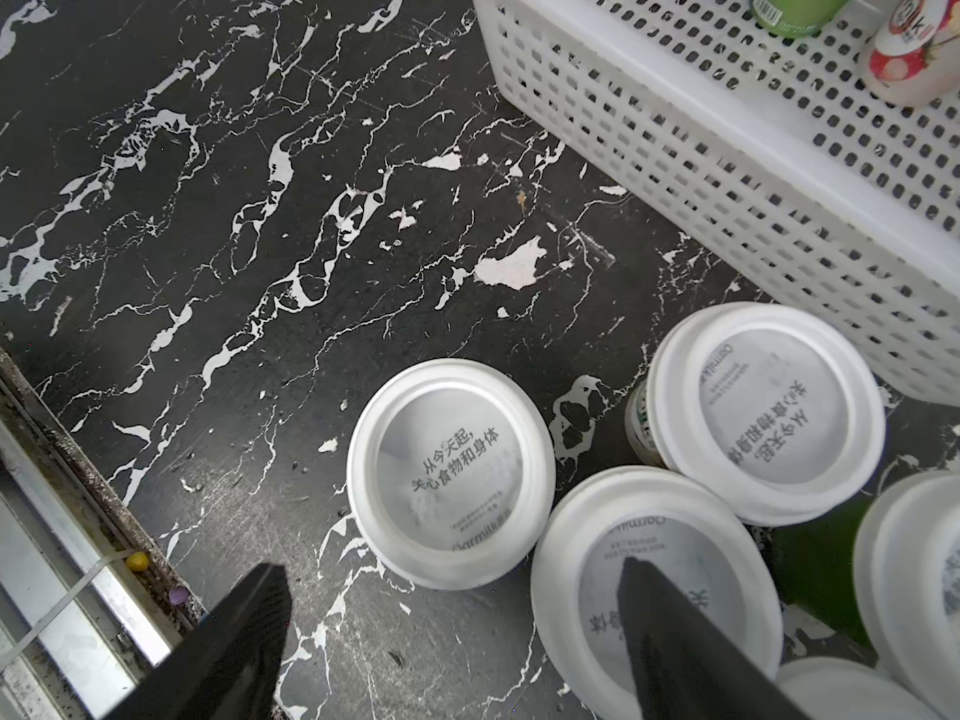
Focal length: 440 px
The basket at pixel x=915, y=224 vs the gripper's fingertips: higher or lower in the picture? higher
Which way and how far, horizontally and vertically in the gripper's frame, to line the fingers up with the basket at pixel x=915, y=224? right 13.7 cm, up 5.7 cm
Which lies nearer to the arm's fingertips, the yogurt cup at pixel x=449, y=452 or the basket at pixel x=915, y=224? the yogurt cup
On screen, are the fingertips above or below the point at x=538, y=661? above
